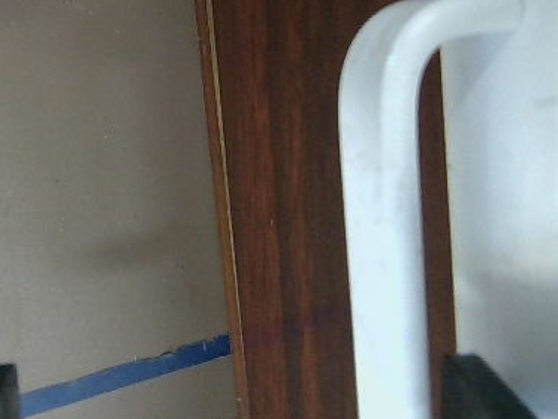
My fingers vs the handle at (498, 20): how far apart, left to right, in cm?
4.3 to the right

